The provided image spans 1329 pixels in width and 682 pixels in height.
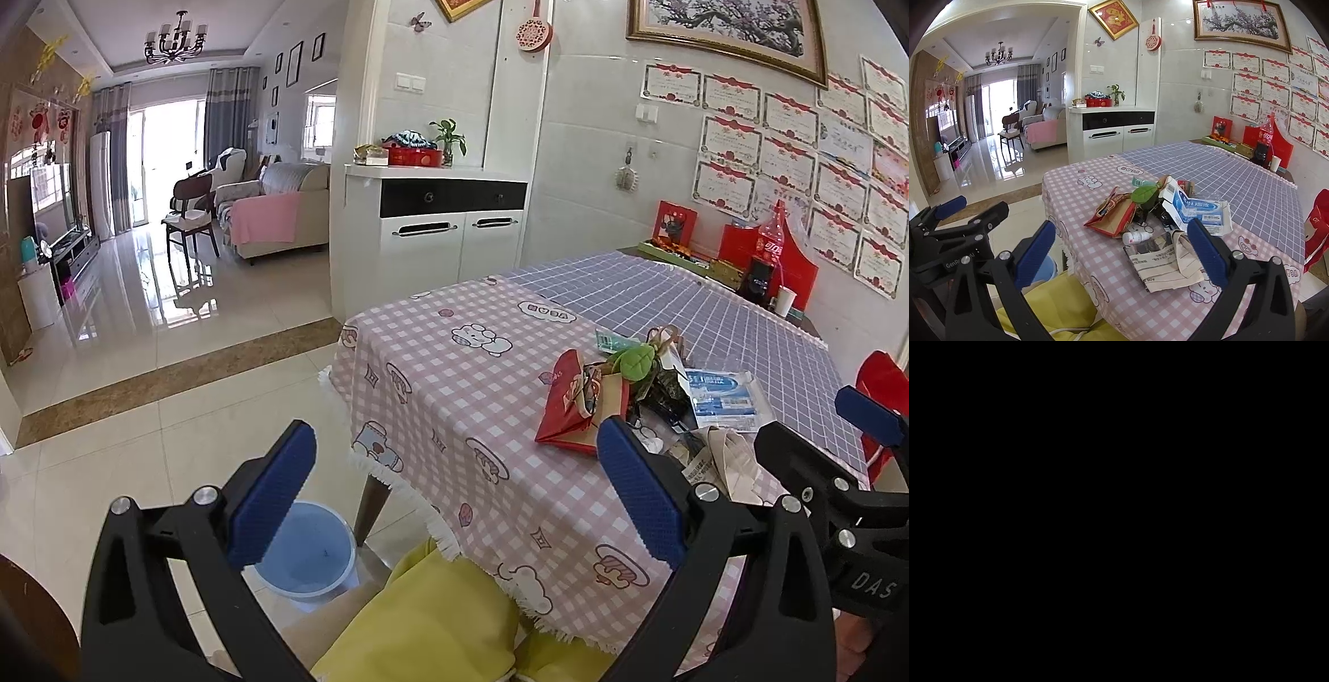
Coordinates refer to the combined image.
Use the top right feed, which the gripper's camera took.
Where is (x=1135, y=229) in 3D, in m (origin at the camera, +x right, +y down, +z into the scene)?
(0.032, 0.114, 0.331)

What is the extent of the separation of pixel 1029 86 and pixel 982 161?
376.4cm

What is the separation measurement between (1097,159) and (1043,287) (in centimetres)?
50.8

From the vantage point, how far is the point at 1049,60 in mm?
3525

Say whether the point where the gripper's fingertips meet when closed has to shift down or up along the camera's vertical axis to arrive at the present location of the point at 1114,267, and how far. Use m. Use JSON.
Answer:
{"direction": "down", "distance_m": 0.120}

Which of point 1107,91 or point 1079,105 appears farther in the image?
point 1107,91

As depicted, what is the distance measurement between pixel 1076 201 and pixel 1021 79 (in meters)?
6.296

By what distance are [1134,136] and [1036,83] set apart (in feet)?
17.530

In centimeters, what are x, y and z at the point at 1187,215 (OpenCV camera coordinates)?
(15.6, 9.3, 34.5)

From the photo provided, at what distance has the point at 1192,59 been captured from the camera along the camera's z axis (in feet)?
3.810

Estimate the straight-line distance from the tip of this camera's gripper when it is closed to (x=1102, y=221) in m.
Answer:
0.194

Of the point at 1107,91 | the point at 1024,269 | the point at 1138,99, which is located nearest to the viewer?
the point at 1024,269

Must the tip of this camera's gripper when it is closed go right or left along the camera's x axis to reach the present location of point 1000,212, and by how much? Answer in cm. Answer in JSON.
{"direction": "left", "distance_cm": 11.5}

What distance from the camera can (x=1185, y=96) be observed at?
4.571 feet

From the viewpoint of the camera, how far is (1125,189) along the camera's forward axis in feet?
1.543

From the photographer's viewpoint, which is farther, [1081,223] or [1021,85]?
[1021,85]

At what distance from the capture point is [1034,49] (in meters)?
3.101

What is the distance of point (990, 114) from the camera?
12.994ft

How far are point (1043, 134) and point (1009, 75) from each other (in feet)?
13.103

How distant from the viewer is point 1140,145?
5.766ft

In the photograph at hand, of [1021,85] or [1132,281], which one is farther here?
[1021,85]

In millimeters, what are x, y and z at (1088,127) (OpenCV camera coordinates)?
(-271, -414, 1322)

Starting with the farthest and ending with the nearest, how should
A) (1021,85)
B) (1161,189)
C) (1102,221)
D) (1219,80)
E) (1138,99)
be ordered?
(1021,85)
(1138,99)
(1219,80)
(1161,189)
(1102,221)

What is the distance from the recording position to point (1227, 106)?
1.079 meters

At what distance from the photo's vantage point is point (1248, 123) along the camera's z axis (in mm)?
965

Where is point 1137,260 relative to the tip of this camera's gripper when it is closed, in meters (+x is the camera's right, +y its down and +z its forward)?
(0.026, 0.102, 0.106)

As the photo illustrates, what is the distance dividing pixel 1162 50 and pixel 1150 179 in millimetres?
1688
